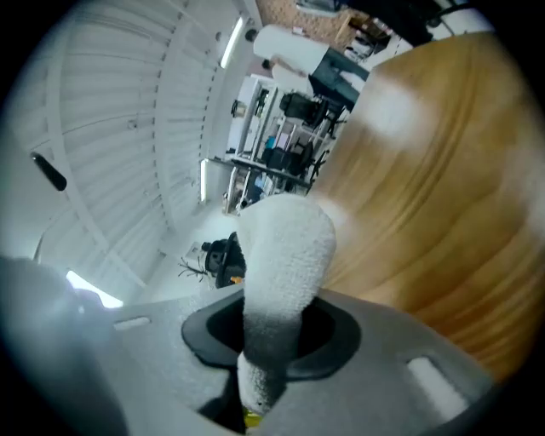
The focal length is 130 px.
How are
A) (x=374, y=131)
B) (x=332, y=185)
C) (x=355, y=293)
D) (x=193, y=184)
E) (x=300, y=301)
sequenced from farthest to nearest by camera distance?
(x=193, y=184) → (x=332, y=185) → (x=374, y=131) → (x=355, y=293) → (x=300, y=301)

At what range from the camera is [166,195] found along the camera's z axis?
2107mm

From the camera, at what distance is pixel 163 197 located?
2.116 metres

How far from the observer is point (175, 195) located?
2.518m

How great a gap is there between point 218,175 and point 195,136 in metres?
1.602

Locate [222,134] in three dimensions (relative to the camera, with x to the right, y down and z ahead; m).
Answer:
(-1.451, -2.366, 3.096)

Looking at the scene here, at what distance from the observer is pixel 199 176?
3.315 meters

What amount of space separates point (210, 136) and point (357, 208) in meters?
4.004

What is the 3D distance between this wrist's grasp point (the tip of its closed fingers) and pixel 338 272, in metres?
0.173

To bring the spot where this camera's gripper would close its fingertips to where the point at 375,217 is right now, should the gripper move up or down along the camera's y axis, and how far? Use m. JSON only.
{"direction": "up", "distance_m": 0.054}

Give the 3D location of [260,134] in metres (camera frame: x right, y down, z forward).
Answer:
(-0.328, -1.943, 2.651)

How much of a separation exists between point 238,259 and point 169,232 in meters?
2.716

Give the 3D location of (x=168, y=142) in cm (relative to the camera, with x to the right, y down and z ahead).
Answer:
(-192.3, -137.2, 173.6)

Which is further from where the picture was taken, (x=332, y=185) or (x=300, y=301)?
(x=332, y=185)

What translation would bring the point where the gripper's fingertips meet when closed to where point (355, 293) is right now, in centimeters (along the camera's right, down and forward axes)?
(13.0, 6.1, 5.4)

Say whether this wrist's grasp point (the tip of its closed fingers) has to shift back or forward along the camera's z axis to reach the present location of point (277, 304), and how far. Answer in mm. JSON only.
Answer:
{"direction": "back", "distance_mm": 29}

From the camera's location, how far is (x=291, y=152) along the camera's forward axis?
88.01 inches

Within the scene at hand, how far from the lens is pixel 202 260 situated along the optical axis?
2646 mm

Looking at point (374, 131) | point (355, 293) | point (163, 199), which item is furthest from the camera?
point (163, 199)

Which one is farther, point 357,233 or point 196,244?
point 196,244

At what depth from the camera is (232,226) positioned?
12.034 feet

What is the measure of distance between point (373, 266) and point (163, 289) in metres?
3.386

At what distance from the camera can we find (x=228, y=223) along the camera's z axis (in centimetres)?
371.9

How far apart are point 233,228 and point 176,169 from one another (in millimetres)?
2123

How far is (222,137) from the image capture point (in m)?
3.159

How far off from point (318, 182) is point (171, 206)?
3.000 m

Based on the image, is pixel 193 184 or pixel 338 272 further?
pixel 193 184
